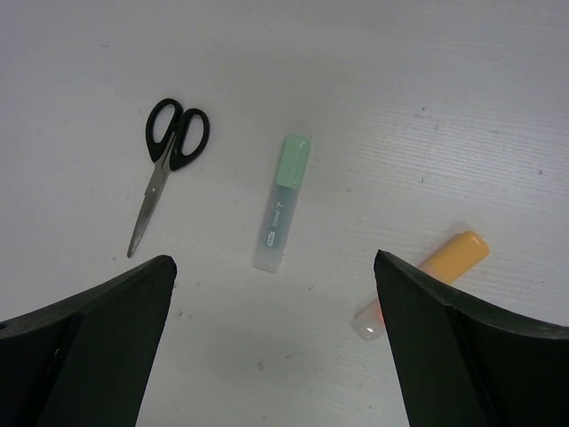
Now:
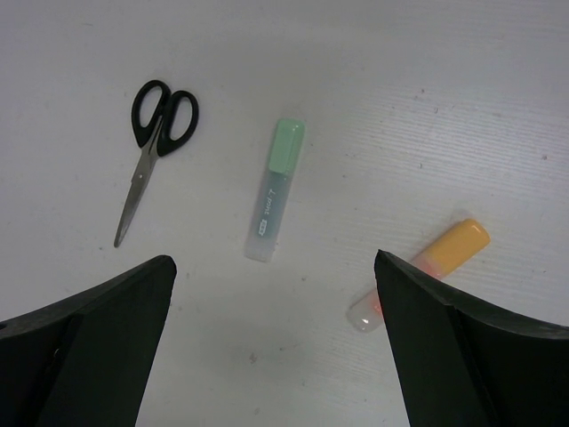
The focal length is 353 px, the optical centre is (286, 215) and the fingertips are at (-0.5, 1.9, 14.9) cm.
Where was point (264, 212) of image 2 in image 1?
[272, 225]
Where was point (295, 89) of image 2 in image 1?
[302, 106]
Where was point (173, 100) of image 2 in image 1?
[186, 118]
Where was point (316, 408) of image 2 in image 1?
[321, 415]
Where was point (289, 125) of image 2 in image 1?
[296, 142]
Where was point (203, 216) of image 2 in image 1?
[213, 228]
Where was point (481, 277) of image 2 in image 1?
[481, 287]
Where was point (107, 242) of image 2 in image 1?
[120, 252]
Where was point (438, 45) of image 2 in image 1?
[437, 65]
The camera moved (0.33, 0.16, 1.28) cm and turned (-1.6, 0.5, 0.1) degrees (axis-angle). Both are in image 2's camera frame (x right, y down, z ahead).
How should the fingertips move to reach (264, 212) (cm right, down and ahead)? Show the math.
Match in image 1: (272, 225)
Lens distortion: small
Without the rotation = (272, 225) rotated by (1.6, -0.5, -0.1) degrees = (269, 215)
Disparity in x = 269 - 264 = 5 px, too small to triangulate
Depth by eye ~ 29.4 cm
Right of the camera = (x - centre x) * depth / focal length = (264 - 286) * 29.4 / 353 = -1.8 cm
Down from the camera = (y - centre y) * depth / focal length = (212 - 215) * 29.4 / 353 = -0.2 cm
From the fingertips = (right, down, depth) - fingertips = (-1.8, -0.2, 29.4) - (-0.5, 1.9, 14.9) = (-1.3, -2.1, 14.5) cm
Between the fingers? no
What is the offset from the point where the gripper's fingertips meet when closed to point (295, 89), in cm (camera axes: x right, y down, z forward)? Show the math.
Match in image 1: (302, 106)
Lens distortion: small
Without the rotation = (302, 106) rotated by (1.6, -0.5, -0.1) degrees = (299, 95)
Disparity in y = 95 - 89 = 6 px, too small to triangulate
Depth by eye ~ 29.4 cm
Right of the camera = (x - centre x) * depth / focal length = (295 - 286) * 29.4 / 353 = 0.7 cm
Down from the camera = (y - centre y) * depth / focal length = (89 - 215) * 29.4 / 353 = -10.5 cm
From the fingertips = (right, down, depth) - fingertips = (0.7, -10.5, 29.4) - (-0.5, 1.9, 14.9) = (1.2, -12.4, 14.5) cm
Between the fingers? no
